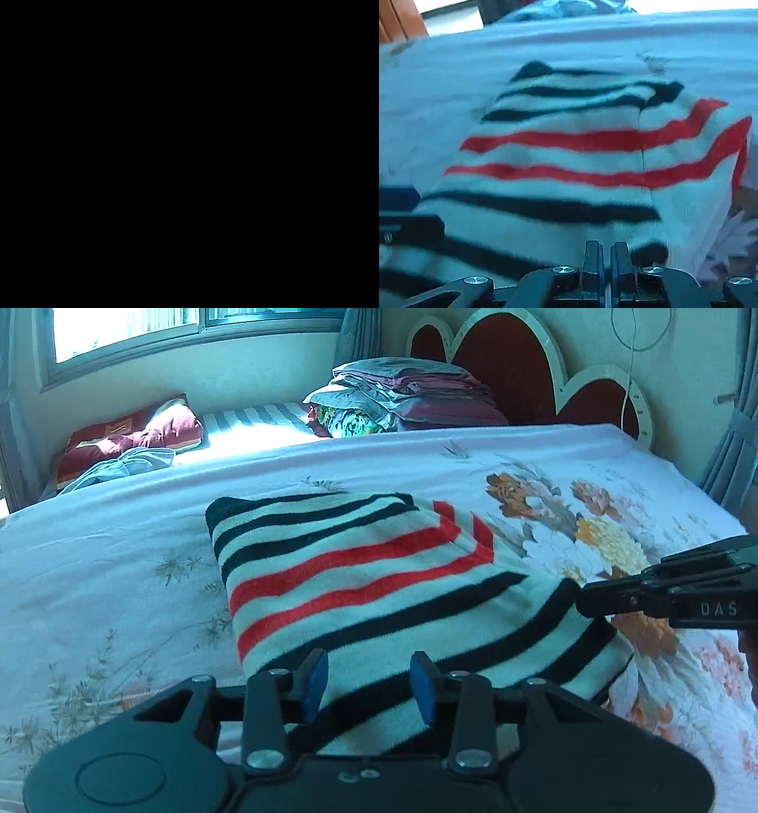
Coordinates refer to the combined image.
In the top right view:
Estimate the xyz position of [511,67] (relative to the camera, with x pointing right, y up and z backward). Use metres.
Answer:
(-0.075, 0.113, -0.510)

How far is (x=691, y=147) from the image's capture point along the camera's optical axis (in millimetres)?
261

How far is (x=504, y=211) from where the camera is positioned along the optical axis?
0.819ft

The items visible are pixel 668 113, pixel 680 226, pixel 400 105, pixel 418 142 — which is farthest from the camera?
pixel 400 105

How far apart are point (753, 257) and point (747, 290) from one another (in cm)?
16.7

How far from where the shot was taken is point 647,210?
227 mm

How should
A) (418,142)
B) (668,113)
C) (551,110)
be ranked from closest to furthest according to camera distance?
1. (668,113)
2. (551,110)
3. (418,142)

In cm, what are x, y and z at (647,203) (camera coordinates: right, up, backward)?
(4.6, -2.9, -23.0)

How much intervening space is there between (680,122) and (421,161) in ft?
0.93

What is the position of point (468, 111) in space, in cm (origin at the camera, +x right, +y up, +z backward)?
(-11.8, 4.9, -46.2)

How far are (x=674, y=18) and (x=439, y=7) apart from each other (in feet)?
10.85

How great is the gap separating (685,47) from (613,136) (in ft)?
0.67

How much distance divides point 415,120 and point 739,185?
39.7 cm

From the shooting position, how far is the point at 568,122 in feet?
1.01

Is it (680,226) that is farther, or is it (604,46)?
(604,46)

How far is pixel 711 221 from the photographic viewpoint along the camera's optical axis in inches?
9.23

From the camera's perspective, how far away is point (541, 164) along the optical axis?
27.9 cm

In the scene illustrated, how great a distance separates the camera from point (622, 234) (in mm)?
214

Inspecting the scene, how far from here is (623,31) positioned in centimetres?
49.6

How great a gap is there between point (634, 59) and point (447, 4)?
10.868ft

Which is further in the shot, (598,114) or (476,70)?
(476,70)

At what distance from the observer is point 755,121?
1.015 feet

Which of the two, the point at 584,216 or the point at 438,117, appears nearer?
the point at 584,216
